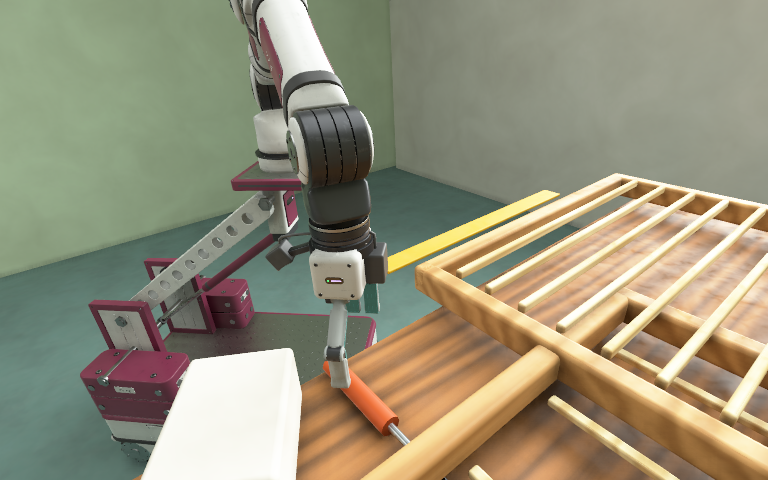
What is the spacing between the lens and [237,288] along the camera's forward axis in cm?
151.4

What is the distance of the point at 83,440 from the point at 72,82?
2.070m

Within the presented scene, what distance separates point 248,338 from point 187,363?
311 mm

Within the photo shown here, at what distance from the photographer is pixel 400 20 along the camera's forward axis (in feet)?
11.024

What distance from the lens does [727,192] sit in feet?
6.472

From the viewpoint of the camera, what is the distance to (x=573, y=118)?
96.95 inches

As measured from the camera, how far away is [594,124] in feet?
7.790

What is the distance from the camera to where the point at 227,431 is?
411 millimetres

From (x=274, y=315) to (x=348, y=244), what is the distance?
1.309 metres

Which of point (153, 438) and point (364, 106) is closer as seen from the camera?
point (153, 438)

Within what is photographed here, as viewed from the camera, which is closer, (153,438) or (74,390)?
(153,438)

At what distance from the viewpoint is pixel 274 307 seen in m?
2.065

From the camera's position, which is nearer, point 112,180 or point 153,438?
point 153,438

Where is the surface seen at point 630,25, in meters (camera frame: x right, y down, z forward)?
(1.269, -1.105, 2.073)

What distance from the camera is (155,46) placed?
2581 mm

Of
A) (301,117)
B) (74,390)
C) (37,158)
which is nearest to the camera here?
(301,117)

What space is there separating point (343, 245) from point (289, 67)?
0.180 meters

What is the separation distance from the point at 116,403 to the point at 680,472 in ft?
4.442

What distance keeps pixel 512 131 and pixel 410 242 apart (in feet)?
3.590

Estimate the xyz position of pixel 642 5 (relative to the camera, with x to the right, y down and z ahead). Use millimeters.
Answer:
(1288, -1168, 2006)

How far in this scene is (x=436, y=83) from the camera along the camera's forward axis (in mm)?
3264

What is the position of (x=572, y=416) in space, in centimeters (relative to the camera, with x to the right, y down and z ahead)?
(21.7, 20.3, 46.3)

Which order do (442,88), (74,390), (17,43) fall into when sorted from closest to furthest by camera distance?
(74,390)
(17,43)
(442,88)
